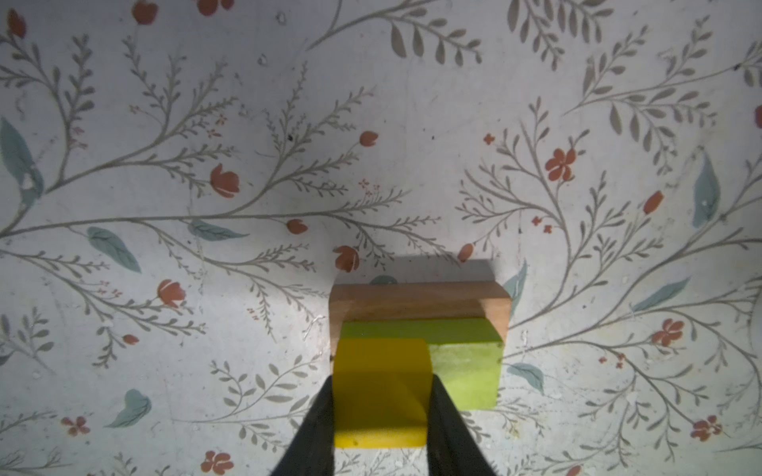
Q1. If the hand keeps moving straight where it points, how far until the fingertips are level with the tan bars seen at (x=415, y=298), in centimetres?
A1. 2.6 centimetres from the fingertips.

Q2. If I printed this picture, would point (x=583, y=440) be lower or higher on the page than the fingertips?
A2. Point (x=583, y=440) is lower in the picture.

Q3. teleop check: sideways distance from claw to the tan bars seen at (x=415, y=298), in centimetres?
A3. Best guess: 1.5 centimetres to the right.

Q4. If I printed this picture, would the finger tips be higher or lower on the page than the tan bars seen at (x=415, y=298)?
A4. In the picture, the finger tips appear lower than the tan bars seen at (x=415, y=298).

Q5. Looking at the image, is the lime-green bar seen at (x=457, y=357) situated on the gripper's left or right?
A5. Going by the photo, right.

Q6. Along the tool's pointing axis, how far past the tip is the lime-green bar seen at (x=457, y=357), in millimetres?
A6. I'd say 7 millimetres.

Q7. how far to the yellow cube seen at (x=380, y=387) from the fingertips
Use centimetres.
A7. Something like 1.5 centimetres.

